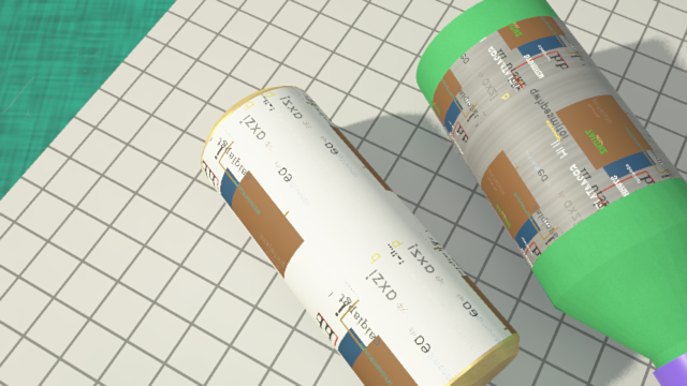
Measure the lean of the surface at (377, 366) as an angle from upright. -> roughly 34°
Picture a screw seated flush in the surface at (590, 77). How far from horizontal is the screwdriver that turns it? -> roughly 64°
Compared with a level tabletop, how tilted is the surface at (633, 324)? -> roughly 66°
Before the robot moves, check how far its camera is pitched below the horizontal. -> roughly 62°
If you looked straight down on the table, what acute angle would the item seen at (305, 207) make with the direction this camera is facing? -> roughly 37°
